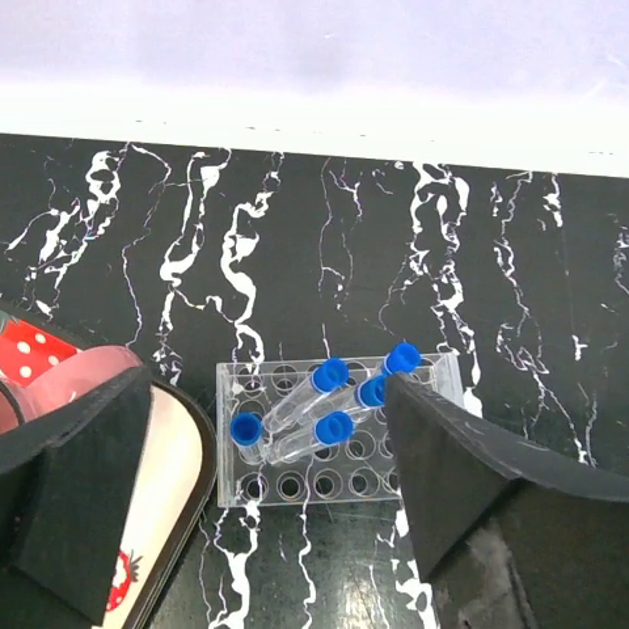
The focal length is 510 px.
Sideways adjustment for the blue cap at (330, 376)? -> Right 2.7 centimetres.
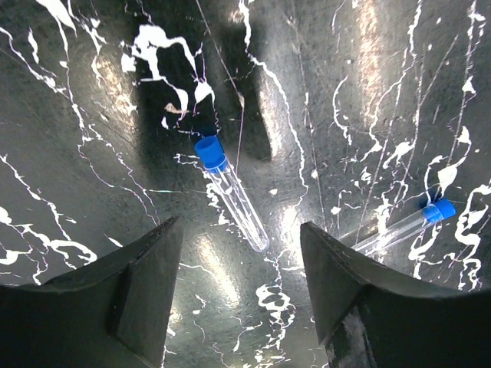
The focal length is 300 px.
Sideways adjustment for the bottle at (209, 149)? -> Left 1.7 centimetres.
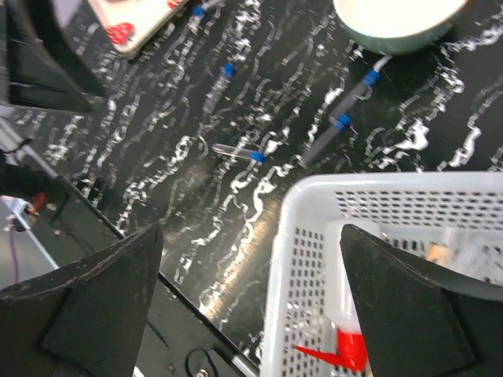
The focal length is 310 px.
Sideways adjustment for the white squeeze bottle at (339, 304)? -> Right 9.0 centimetres.
